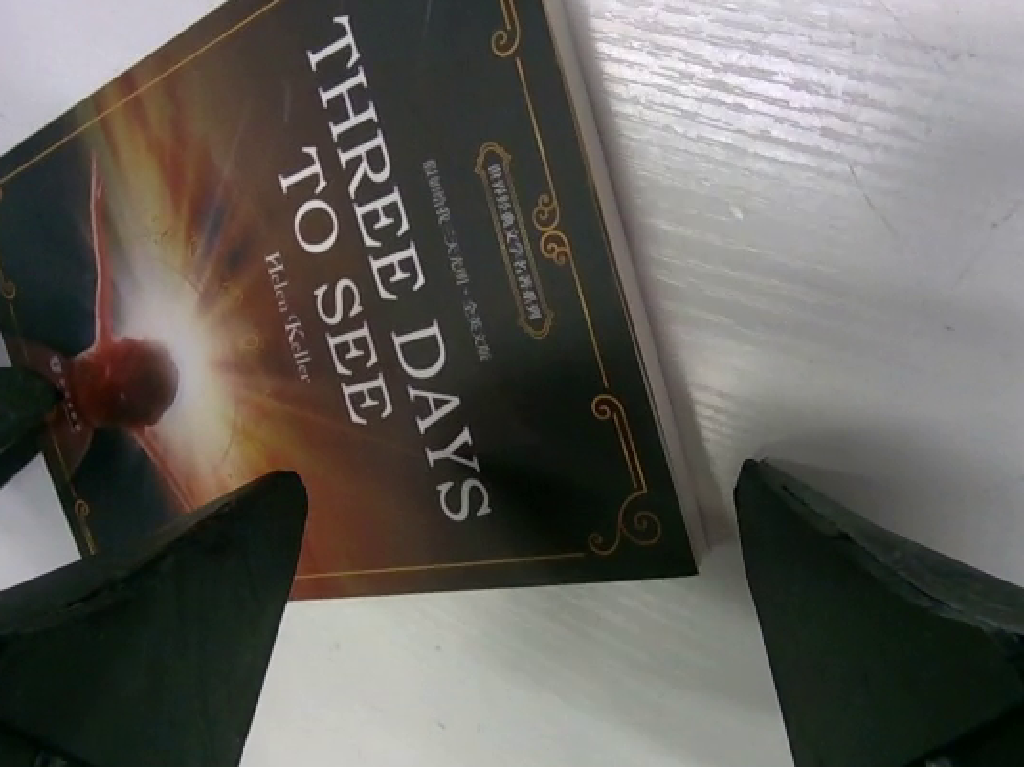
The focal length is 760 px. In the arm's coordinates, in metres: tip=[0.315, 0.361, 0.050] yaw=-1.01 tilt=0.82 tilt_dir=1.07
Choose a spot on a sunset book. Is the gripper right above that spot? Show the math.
Sunset book: pixel (318, 247)
Going straight down, the gripper lands at: (538, 473)
Offset right in the picture ≈ -0.053 m
Offset up in the picture ≈ 0.047 m
Picture right, in the arm's axes = (cos(yaw), sin(yaw)) = (cos(-1.01), sin(-1.01)) = (0.532, -0.847)
Picture up, in the arm's axes = (-sin(yaw), cos(yaw)) = (0.847, 0.532)
Move = offset right · picture right + offset up · picture up = -0.053 · (0.532, -0.847) + 0.047 · (0.847, 0.532) = (0.012, 0.070) m
New position = tip + move = (0.315, 0.361) + (0.012, 0.070) = (0.327, 0.431) m
Length of the move = √(0.012² + 0.070²) = 0.071 m
Lined up (within 0.02 m)? 0.071 ≥ 0.02, so no
